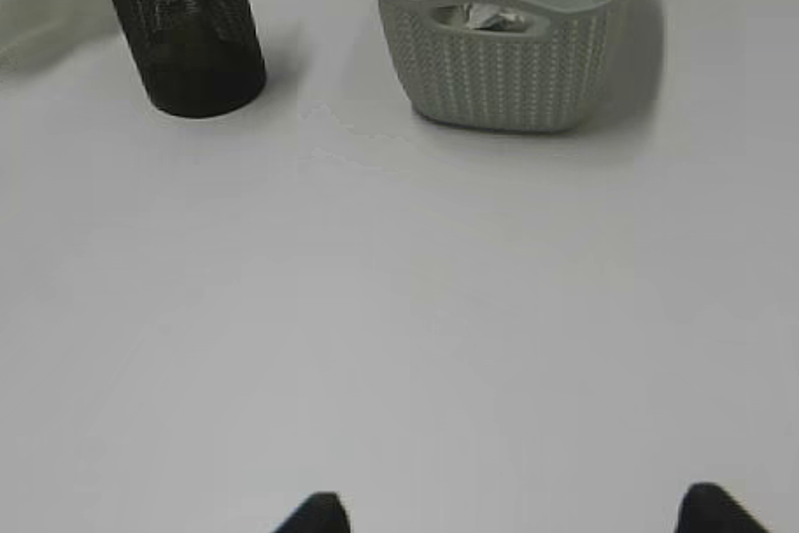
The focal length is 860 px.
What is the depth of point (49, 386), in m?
0.41
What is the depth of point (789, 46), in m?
0.59
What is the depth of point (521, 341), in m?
0.43
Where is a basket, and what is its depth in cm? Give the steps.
Location: (531, 79)
Opposite edges: (393, 59), (608, 59)
Size in pixels = 608 - 393 = 215 px
Real size ≈ 12.7 cm
Distance from the camera = focal length * real size / size in pixels = 860 * 12.7 / 215 = 50.8 cm
